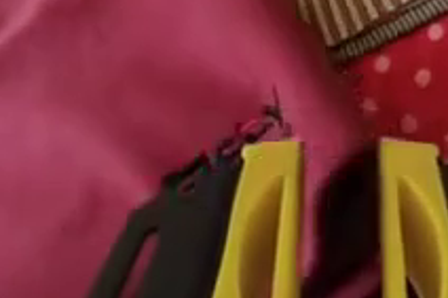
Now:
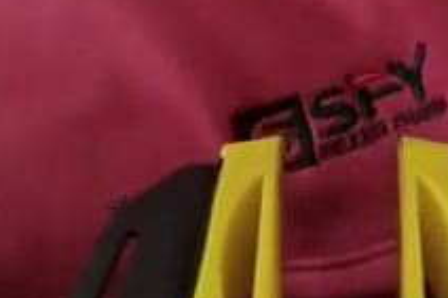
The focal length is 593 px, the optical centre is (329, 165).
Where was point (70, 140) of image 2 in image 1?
[61, 239]
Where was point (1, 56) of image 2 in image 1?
[8, 191]
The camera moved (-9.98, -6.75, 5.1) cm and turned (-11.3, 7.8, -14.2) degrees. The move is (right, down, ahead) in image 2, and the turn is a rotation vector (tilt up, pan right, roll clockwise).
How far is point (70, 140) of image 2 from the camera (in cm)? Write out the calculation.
Same point in image 1: (61, 239)
Lens distortion: too large to triangulate
Depth by eye ≈ 33.4 cm
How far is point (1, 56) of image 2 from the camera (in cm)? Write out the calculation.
Same point in image 1: (8, 191)
Lens distortion: too large to triangulate
Depth by eye ≈ 36.4 cm
